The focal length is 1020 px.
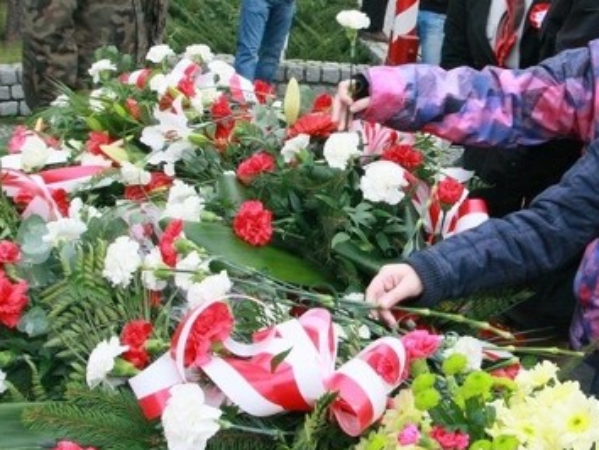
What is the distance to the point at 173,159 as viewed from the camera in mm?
2305

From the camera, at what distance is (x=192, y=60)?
282 centimetres

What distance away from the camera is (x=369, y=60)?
30.7 feet

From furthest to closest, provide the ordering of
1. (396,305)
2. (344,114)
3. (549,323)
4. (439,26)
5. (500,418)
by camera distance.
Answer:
(439,26)
(549,323)
(344,114)
(396,305)
(500,418)

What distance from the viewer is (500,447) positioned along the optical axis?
1474 mm

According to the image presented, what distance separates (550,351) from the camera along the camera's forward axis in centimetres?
184

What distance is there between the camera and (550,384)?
5.59 feet

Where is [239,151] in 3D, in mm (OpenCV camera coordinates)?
(-137, -168, 2334)

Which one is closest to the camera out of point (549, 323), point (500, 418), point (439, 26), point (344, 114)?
point (500, 418)

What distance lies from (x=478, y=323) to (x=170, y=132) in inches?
35.1

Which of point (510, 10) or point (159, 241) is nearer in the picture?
point (159, 241)

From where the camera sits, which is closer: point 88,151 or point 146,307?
point 146,307

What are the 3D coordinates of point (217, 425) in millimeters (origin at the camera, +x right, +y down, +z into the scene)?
(-115, 281, 1464)

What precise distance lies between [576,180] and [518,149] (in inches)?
28.6

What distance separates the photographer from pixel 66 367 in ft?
5.82

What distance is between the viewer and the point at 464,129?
2.28 meters

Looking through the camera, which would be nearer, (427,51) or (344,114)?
(344,114)

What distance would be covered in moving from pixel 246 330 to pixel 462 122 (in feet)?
2.66

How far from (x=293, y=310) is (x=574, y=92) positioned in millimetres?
917

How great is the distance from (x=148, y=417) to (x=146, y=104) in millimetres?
1170

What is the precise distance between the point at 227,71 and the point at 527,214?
1.08m

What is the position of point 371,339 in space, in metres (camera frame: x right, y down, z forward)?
(0.13, 0.20, 1.80)

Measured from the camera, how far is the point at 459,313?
1.96m
